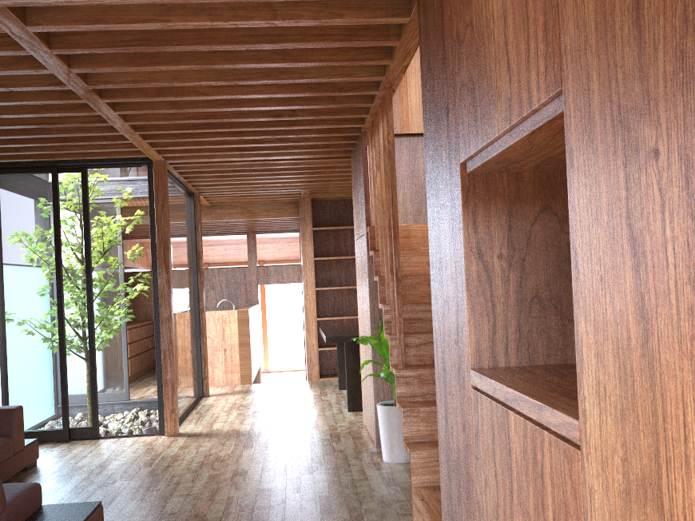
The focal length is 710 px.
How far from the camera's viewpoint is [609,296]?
1.20 meters

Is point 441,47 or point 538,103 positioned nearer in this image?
point 538,103

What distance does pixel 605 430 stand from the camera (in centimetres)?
124

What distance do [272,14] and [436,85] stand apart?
856 millimetres

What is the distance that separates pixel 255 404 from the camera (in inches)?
285

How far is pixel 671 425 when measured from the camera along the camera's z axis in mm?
1017

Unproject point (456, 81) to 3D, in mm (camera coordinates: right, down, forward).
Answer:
(339, -555, 2223)

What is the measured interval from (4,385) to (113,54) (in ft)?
11.5

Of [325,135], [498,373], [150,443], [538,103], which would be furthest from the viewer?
[150,443]

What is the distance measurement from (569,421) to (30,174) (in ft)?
18.1

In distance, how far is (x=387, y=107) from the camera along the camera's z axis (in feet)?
13.3

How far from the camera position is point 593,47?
1.23 m

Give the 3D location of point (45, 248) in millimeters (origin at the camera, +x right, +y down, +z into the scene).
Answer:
(-2495, -95, 5844)

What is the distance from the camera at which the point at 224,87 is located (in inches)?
159

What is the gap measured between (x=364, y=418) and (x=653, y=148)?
201 inches

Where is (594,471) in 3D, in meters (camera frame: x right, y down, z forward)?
(0.45, 0.38, 1.29)

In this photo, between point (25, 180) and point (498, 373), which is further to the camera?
point (25, 180)

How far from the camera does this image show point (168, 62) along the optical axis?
11.4 feet

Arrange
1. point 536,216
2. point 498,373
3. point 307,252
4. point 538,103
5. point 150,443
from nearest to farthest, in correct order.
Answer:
1. point 538,103
2. point 498,373
3. point 536,216
4. point 150,443
5. point 307,252

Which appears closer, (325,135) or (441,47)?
(441,47)

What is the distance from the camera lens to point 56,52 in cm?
318

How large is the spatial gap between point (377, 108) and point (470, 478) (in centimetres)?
277

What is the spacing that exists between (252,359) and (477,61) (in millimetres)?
7405
